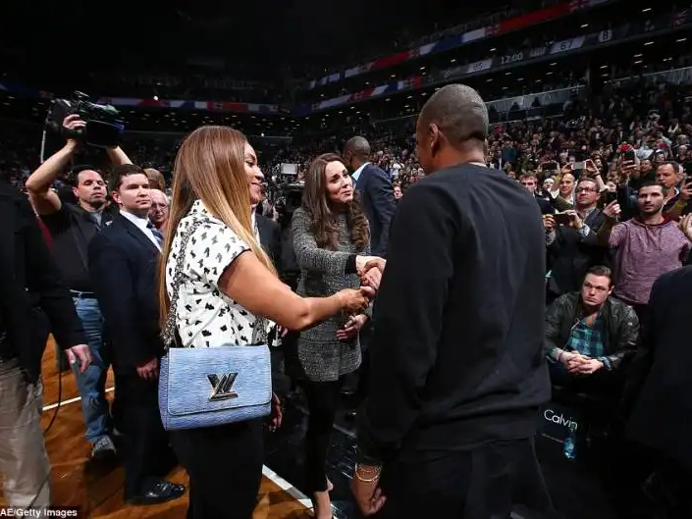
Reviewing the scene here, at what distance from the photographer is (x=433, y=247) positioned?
3.09ft

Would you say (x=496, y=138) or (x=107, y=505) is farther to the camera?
(x=496, y=138)

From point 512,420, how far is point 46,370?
4.40 metres

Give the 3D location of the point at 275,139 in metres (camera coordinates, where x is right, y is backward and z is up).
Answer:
(-5.27, -34.99, 8.98)

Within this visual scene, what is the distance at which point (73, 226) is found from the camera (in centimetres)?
279

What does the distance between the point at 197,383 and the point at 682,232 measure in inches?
118

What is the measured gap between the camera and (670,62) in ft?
49.6

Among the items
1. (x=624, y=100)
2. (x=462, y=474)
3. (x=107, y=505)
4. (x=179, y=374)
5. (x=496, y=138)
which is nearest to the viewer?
(x=462, y=474)

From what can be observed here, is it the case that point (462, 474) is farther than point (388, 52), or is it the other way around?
point (388, 52)

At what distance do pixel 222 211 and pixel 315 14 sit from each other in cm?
2789

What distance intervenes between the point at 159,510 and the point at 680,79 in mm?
17253

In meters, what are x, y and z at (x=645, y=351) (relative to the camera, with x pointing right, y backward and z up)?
(0.99, -1.49, -0.30)

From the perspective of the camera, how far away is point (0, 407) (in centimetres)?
159

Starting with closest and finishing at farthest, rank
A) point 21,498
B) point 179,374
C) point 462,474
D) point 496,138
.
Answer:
point 462,474 → point 179,374 → point 21,498 → point 496,138

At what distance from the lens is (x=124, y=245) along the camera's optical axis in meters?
2.09

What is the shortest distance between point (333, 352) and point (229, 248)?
89cm

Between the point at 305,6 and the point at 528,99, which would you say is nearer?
the point at 528,99

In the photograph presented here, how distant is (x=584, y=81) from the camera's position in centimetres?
1645

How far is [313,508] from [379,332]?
1487 millimetres

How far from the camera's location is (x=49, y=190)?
2.48 meters

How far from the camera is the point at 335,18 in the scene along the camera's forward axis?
2583 cm

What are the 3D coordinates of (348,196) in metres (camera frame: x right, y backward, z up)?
(0.01, -2.01, 0.27)

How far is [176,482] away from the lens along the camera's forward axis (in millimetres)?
2477
